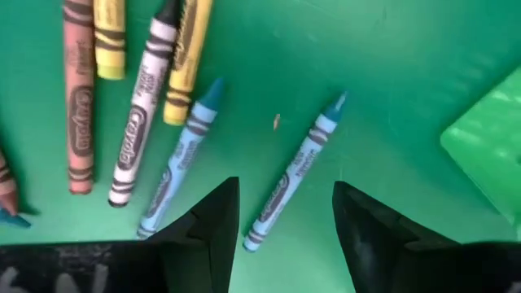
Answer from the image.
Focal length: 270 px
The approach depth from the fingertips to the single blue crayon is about 0.3 in.
